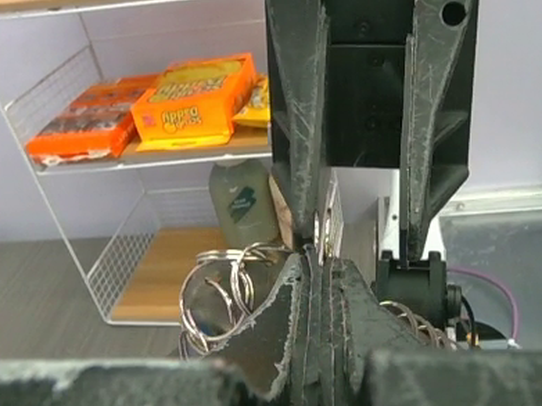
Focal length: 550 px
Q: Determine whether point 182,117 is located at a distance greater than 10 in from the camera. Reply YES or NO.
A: YES
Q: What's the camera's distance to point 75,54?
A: ~693 mm
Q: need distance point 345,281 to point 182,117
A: ~471 mm
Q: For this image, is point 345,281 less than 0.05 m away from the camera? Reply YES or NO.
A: NO
